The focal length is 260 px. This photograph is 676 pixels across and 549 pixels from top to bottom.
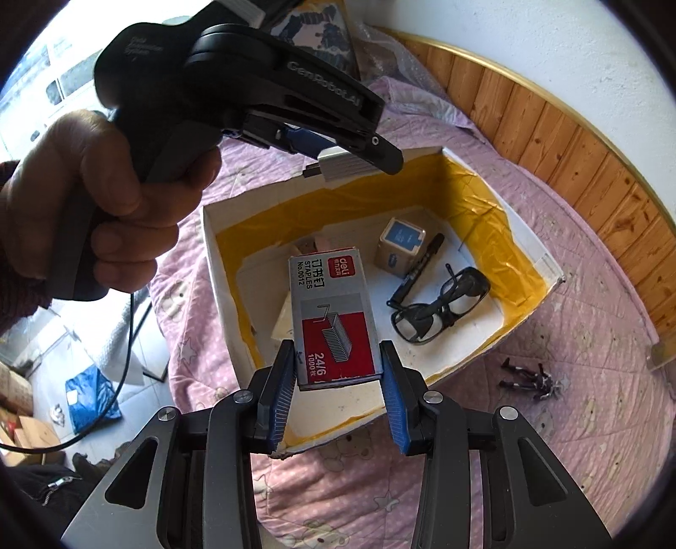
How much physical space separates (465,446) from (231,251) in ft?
0.931

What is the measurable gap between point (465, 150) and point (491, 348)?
536 millimetres

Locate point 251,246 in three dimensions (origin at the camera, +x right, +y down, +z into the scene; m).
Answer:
(-0.099, -0.040, 0.297)

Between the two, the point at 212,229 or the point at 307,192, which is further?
the point at 307,192

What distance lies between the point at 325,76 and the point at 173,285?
0.332m

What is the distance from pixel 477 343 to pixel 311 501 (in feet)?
0.849

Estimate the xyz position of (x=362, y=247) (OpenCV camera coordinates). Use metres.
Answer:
(0.037, -0.043, 0.343)

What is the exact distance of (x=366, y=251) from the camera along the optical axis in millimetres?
340

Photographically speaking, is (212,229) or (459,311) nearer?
(212,229)

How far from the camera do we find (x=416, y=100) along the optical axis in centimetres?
55.1

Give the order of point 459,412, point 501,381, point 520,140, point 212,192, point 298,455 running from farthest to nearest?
point 520,140 > point 212,192 > point 501,381 > point 298,455 > point 459,412

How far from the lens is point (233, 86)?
6.8cm

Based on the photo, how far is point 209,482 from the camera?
0.135 ft

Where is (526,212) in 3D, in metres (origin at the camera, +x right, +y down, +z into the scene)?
(0.387, -0.137, 0.409)

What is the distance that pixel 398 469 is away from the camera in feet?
0.677

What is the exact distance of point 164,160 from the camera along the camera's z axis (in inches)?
3.25

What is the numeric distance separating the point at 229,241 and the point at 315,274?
0.182 meters

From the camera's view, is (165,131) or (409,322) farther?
(409,322)

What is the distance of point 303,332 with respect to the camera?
0.374ft

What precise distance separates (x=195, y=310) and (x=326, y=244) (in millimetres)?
181

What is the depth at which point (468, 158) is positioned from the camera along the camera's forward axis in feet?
1.579

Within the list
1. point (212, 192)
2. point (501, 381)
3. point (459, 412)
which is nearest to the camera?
point (459, 412)

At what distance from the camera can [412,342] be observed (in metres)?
0.276
